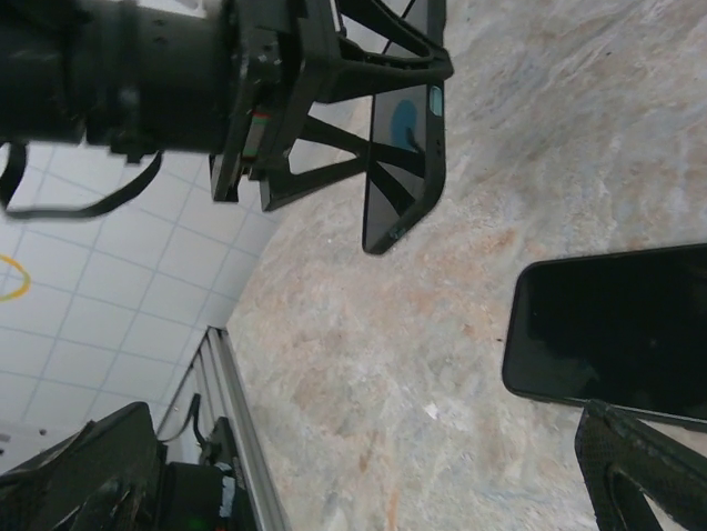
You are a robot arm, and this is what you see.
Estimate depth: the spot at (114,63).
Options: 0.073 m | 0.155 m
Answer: 0.155 m
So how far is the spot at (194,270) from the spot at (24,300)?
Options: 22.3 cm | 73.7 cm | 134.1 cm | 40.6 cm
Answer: 22.3 cm
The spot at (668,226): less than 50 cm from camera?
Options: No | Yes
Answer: Yes
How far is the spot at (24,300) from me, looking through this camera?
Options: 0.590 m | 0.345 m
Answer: 0.590 m
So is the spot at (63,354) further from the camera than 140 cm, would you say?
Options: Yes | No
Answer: No
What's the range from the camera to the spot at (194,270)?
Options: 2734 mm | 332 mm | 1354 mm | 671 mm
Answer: 671 mm
